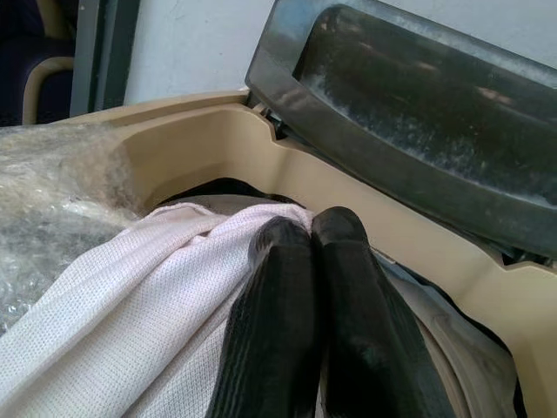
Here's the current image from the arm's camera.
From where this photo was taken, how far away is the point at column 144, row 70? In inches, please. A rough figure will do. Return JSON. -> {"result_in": 28}
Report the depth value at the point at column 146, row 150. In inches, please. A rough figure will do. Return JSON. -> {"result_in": 12}
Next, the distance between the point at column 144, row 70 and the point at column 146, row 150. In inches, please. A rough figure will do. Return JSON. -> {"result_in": 19}
